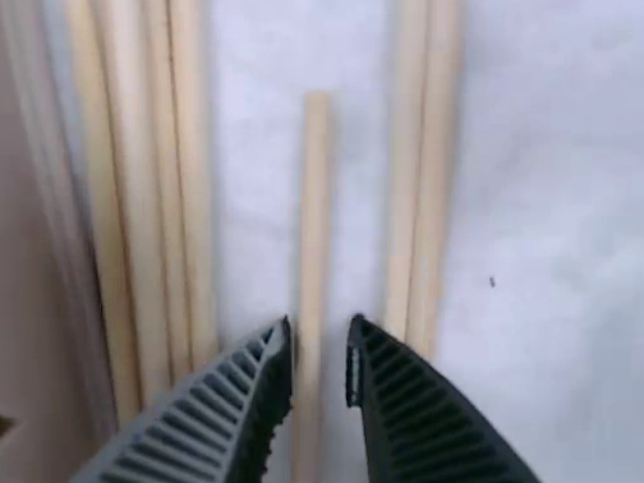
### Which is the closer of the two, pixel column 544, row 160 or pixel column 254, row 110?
Pixel column 544, row 160

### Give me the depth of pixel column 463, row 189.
4.6 inches

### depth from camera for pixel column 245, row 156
5.7 inches

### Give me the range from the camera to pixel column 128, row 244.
5.9 inches

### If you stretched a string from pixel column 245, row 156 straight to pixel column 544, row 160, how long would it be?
2.8 inches

